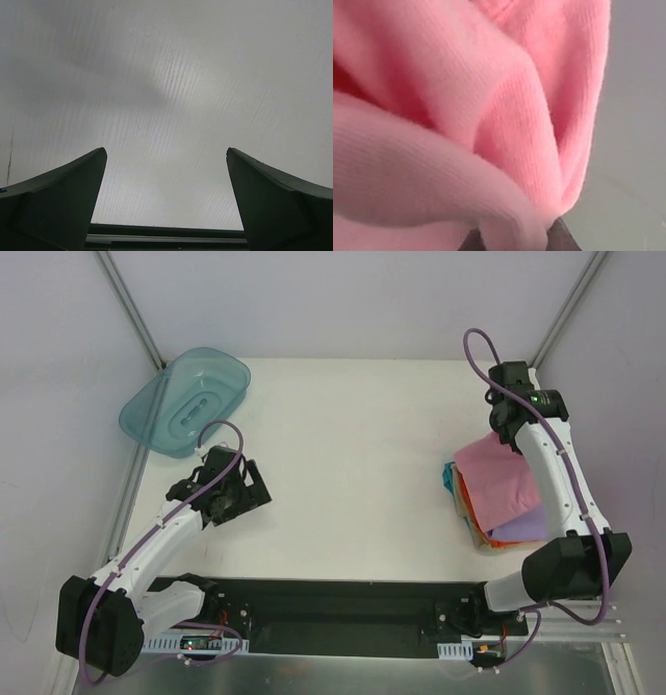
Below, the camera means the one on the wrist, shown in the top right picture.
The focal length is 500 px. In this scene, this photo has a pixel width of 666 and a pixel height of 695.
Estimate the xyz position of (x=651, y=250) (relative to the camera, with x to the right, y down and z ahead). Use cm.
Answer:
(13.1, 10.7, 41.7)

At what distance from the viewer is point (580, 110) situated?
0.140 metres

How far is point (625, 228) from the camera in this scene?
432 mm

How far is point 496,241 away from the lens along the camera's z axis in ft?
0.360

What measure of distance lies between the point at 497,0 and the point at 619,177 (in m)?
0.308

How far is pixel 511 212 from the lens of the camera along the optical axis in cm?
11.4

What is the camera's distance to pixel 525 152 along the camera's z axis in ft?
0.411

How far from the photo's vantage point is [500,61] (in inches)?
4.53

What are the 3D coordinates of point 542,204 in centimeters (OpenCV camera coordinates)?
(1.1, 2.0, 12.9)

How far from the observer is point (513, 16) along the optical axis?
0.128 metres

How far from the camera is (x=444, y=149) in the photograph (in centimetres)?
11.5

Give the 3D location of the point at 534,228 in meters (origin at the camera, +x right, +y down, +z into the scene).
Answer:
(0.008, 0.024, 0.114)

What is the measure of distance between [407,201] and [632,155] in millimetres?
305

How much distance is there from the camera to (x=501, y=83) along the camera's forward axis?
0.117m

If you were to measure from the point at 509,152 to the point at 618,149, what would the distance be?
29.1cm

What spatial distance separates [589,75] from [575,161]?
0.026 metres
